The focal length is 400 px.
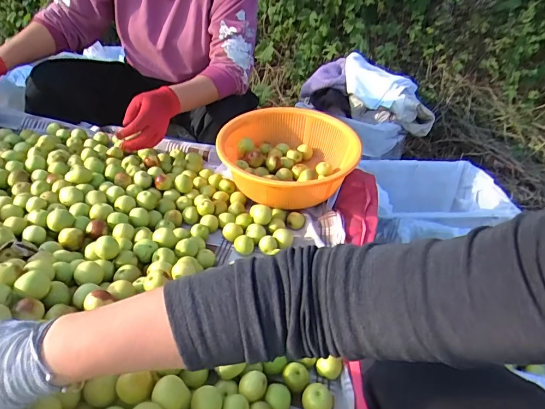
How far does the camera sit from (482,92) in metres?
1.986

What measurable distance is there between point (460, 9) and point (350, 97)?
1027mm

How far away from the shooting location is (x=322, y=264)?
299mm

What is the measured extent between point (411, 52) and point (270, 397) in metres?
1.967

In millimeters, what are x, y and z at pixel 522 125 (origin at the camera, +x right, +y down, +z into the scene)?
(1220, -387, 1957)

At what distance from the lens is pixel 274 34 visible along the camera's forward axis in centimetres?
197.3

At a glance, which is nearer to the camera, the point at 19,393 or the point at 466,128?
the point at 19,393

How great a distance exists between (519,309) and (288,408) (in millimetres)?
310

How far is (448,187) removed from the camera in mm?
1247

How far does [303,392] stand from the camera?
0.462 metres

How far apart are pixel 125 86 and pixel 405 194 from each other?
0.863 meters

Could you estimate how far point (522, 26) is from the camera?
1.945 m

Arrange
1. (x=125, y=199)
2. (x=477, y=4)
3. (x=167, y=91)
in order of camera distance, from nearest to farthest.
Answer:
(x=125, y=199) → (x=167, y=91) → (x=477, y=4)

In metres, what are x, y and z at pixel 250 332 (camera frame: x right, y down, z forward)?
(-0.016, 0.092, 0.288)

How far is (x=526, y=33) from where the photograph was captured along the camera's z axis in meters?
1.942

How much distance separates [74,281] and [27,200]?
20.1 centimetres

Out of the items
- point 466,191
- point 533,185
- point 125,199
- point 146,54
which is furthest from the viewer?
point 533,185

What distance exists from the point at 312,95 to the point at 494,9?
116.1 centimetres

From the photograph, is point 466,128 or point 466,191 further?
point 466,128

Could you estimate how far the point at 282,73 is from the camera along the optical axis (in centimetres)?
209.0

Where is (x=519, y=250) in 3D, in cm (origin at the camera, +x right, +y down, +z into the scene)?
(14.4, 2.7, 23.4)

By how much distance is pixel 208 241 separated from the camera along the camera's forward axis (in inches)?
26.55

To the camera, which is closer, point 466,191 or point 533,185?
point 466,191
